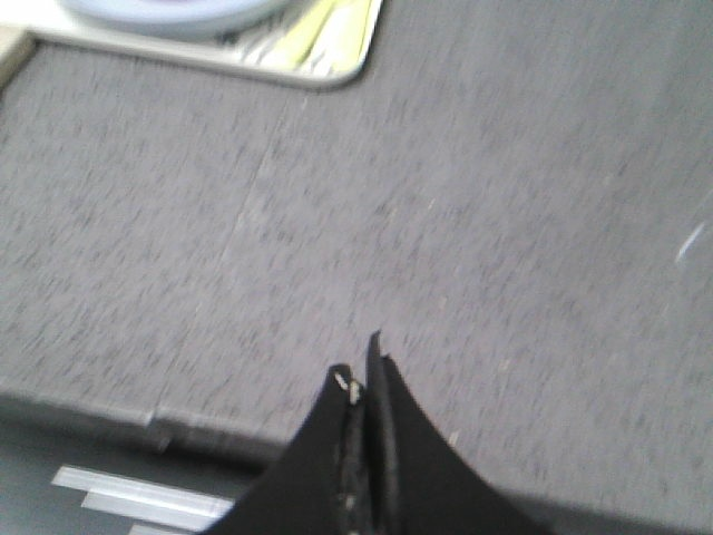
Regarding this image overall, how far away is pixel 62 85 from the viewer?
1.285 feet

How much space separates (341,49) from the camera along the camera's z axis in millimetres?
426

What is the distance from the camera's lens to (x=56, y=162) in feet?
1.146

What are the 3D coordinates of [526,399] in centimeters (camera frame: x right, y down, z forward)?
(8.6, 7.2, 27.3)

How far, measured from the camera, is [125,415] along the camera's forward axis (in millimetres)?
258

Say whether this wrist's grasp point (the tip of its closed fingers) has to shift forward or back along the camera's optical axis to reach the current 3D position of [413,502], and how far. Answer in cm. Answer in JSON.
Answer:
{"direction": "back", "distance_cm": 5.0}

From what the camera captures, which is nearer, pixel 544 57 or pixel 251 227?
pixel 251 227

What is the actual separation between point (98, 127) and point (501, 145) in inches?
10.82

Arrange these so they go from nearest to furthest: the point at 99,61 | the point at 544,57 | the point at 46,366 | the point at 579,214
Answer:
the point at 46,366
the point at 579,214
the point at 99,61
the point at 544,57

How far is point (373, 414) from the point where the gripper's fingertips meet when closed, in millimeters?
25

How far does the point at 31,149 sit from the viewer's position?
35.5 cm

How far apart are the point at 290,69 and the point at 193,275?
0.601 ft

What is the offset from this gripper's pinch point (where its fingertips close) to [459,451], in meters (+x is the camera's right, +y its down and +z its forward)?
(0.046, 0.059, 0.139)

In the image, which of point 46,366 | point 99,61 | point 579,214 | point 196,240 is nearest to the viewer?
point 46,366

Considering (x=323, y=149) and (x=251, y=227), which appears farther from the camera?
(x=323, y=149)

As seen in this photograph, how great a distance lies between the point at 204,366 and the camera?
0.274 meters

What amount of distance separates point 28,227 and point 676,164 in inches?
16.48

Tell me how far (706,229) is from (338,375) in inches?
13.07

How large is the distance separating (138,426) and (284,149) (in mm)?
194

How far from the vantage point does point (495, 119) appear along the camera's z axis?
0.402 meters

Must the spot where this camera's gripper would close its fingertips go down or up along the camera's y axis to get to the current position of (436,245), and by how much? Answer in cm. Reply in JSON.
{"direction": "up", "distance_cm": 3.7}

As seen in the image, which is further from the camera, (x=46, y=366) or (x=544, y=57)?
(x=544, y=57)

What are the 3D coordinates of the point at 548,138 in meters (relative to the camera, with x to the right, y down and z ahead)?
(0.139, -0.082, 0.393)

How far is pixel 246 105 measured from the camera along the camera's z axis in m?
0.391

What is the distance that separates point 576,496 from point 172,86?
0.357 m

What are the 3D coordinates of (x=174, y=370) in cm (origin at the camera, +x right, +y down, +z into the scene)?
(-8.8, 5.7, 27.2)

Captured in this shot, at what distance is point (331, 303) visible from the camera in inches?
11.81
